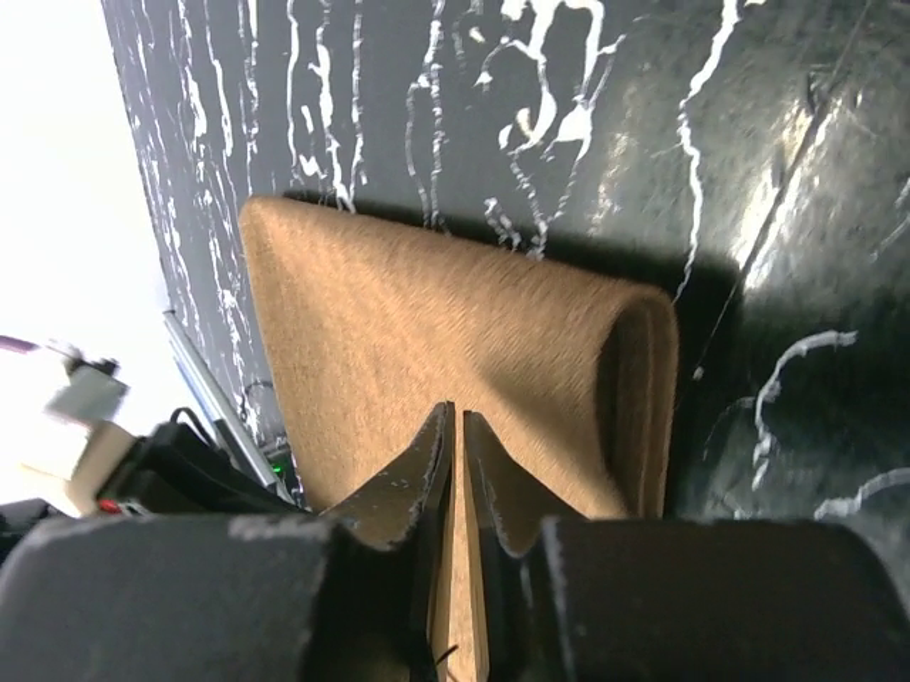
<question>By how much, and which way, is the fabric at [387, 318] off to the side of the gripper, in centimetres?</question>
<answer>left by 2.5 centimetres</answer>
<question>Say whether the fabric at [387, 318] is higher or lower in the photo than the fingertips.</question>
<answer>higher</answer>
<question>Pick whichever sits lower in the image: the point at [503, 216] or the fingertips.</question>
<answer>the fingertips</answer>
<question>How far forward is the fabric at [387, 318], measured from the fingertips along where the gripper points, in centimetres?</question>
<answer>roughly 5.7 centimetres</answer>
